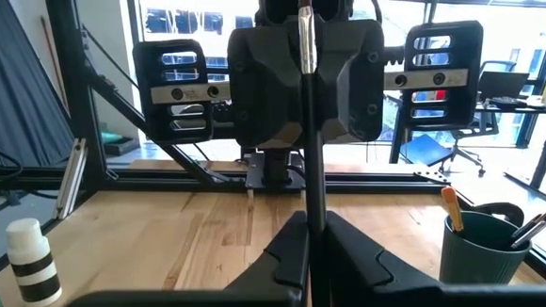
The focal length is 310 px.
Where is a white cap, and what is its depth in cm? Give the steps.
Position in the image: (24, 235)
Edges: (23, 218), (25, 248)
Span in the image = sqrt((25 - 23)**2 + (248 - 218)**2) = 30 px
Physical span ~ 3.1 cm
Depth = focal length * physical span / span in the image = 310 * 3.1 / 30 = 32.0 cm
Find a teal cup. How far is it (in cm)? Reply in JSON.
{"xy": [478, 262], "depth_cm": 30.3}
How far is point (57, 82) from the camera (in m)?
2.90
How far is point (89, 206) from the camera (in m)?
0.55
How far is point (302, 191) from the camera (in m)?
0.65
